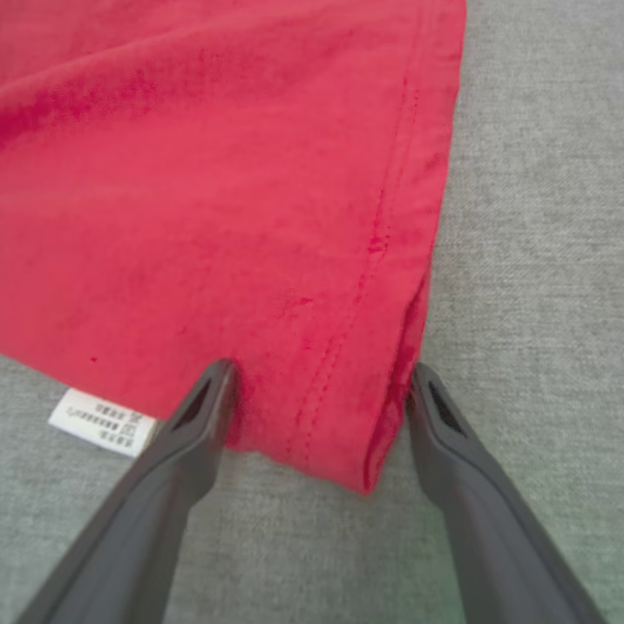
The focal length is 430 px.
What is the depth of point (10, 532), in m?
0.104
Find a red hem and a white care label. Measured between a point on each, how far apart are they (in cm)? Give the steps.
Red hem: at (356, 295), depth ≈ 11.1 cm
White care label: at (103, 421), depth ≈ 11.1 cm
Difference in the image plane ≈ 7.3 cm
Depth difference = 11.1 − 11.1 = 0.0 cm
Straight-line distance = √(difference in the image plane² + depth difference²) = √(7.3² + 0.0²) = 7.3 cm
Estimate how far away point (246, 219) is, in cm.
12.3
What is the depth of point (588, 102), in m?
0.133
